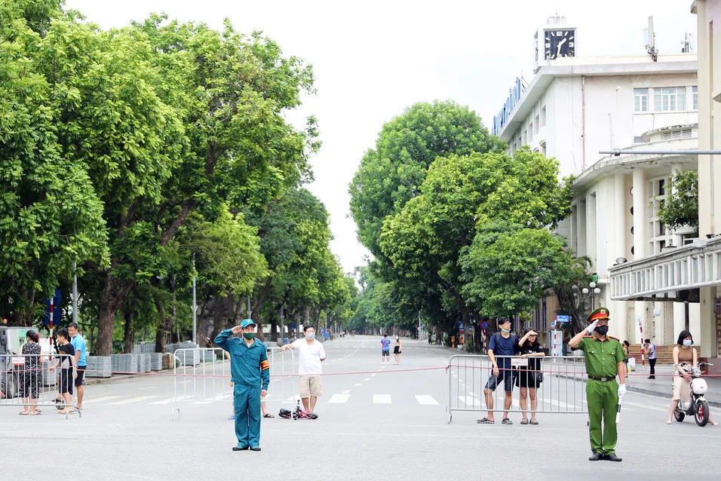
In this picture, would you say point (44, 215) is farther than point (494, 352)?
Yes

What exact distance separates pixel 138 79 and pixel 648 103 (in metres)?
42.2

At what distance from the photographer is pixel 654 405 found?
25083 mm

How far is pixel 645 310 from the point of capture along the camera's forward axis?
53205mm

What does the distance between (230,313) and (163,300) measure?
2390cm

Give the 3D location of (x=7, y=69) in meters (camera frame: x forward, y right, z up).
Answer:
(26.47, -9.11, 4.40)

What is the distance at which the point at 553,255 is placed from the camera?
188 feet

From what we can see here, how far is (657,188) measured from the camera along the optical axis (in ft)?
175

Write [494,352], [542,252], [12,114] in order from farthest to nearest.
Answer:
[542,252] > [12,114] > [494,352]

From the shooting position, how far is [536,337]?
723 inches

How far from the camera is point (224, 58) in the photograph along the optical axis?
4062 cm

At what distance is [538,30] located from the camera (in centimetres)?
6993

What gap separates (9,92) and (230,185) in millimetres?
13496

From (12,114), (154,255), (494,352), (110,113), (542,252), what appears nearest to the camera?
(494,352)

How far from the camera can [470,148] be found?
7199cm

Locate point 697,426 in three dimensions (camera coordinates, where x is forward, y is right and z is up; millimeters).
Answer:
(18601, 5958, -3283)

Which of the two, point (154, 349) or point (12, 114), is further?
point (154, 349)

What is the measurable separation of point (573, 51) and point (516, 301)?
840 inches

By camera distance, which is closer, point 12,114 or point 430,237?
point 12,114

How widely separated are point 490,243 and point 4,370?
4032cm

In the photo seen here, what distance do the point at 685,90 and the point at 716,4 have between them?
96.0 feet

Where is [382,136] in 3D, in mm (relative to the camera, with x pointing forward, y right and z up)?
(76216, 1627, 7659)

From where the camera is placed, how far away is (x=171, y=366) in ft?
161
